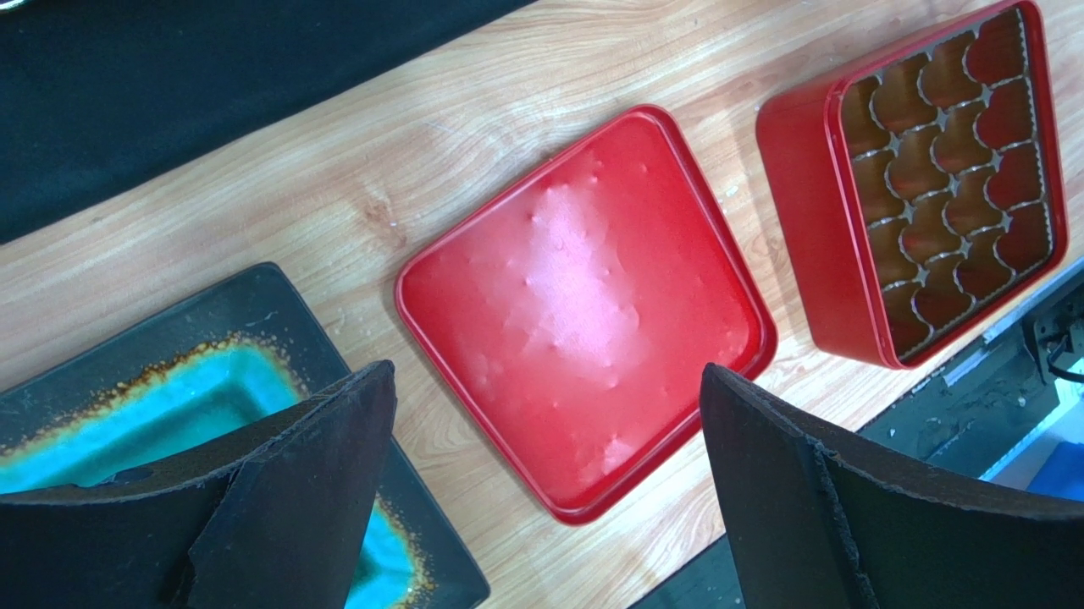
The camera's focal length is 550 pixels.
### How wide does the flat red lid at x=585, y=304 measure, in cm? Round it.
19

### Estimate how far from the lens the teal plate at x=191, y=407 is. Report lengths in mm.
238

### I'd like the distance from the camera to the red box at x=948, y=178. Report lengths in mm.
348

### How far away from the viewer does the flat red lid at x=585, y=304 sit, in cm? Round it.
31

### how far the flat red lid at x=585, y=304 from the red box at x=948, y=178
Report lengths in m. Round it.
0.25

